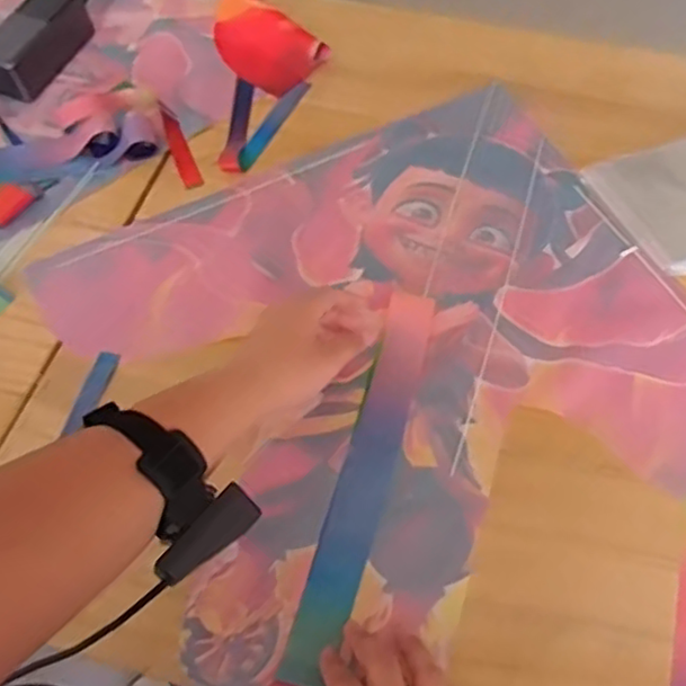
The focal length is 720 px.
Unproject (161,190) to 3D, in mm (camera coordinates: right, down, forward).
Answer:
(-178, -151, 753)

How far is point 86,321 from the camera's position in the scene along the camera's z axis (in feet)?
2.212

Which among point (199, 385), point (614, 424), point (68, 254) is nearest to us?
point (199, 385)

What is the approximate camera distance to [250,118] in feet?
2.605

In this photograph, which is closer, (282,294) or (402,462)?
(402,462)

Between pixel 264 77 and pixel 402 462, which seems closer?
pixel 402 462

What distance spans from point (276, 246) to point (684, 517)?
0.438m

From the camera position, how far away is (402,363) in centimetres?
62.6

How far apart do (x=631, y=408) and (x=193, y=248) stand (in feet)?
1.407

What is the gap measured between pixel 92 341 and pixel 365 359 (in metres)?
0.243

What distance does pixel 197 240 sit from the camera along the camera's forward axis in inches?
28.24

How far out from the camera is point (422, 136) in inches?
30.31

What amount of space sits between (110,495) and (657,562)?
39.4cm

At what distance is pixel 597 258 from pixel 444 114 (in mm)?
242

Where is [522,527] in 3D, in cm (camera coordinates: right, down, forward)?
(14.1, 14.5, 55.1)

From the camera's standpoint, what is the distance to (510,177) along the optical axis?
28.70 inches

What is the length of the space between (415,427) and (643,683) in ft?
0.839

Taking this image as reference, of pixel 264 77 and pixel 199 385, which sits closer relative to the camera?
pixel 199 385

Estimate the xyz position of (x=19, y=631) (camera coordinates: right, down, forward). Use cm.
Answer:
(-15.7, 14.1, 36.5)

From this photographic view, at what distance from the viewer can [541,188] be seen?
0.719m

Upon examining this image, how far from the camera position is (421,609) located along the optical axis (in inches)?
20.48

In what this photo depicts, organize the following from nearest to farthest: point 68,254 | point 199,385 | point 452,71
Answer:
point 199,385 → point 68,254 → point 452,71

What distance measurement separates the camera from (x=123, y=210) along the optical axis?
74.3cm
